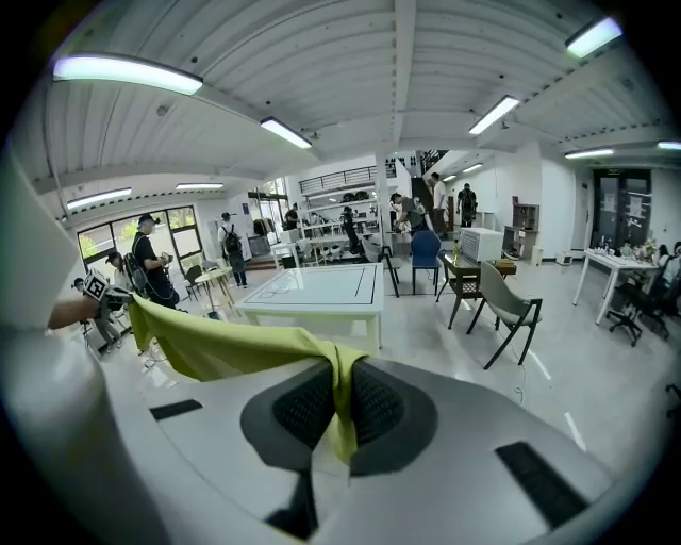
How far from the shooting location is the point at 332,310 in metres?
0.745

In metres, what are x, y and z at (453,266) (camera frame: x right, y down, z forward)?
(1.093, -0.094, 1.418)

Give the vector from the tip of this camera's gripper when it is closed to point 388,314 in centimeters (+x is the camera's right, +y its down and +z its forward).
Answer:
(63.6, 47.7, 204.7)

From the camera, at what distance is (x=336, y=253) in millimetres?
4645

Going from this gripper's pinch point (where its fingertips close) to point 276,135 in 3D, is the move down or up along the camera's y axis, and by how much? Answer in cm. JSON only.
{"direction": "up", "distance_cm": 302.0}

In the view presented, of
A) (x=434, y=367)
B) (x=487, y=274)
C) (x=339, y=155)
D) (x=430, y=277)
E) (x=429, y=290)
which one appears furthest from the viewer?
(x=339, y=155)

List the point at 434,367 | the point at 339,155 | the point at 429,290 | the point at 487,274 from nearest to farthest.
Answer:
the point at 487,274
the point at 434,367
the point at 429,290
the point at 339,155

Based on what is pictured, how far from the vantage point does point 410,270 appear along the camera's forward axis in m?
3.434

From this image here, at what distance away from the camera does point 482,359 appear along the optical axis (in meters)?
1.177

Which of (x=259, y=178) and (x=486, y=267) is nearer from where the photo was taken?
(x=486, y=267)

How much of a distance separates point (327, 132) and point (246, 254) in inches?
216.28

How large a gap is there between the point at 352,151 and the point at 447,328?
15.906ft

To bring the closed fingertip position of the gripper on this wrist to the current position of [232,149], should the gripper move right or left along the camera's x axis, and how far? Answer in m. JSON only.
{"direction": "left", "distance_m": 2.436}

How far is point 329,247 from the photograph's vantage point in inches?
195.87

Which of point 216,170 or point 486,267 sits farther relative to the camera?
point 216,170

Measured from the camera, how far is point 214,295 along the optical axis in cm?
369.6

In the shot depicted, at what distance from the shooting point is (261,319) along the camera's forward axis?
2413 millimetres

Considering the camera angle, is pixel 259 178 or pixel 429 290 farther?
pixel 259 178

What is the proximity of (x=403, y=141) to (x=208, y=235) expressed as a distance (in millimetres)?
6962

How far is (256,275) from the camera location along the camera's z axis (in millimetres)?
4926

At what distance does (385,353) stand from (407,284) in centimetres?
163.8

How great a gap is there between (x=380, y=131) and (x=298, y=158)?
2448mm

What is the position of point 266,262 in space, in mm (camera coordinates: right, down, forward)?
(-2879, -517, 5725)

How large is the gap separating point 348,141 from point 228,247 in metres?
4.273

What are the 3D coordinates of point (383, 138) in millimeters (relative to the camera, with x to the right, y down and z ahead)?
(1090, -3715, 3535)

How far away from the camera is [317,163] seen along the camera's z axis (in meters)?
4.292

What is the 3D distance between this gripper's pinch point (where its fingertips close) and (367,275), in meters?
1.004
